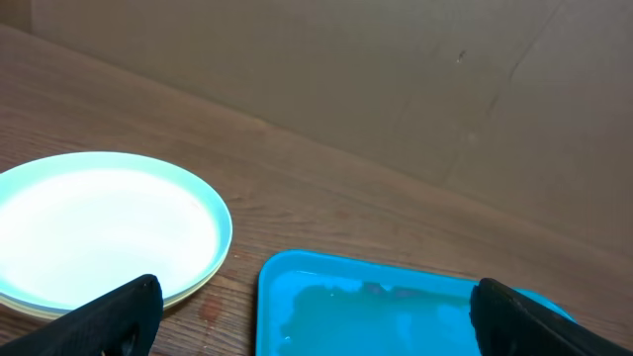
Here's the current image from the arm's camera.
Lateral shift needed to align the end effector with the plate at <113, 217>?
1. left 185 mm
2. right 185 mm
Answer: 1. left 185 mm
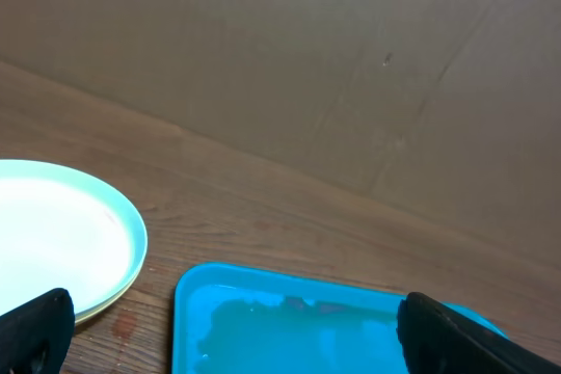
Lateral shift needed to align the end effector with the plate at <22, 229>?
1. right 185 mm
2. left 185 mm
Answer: 2. left 185 mm
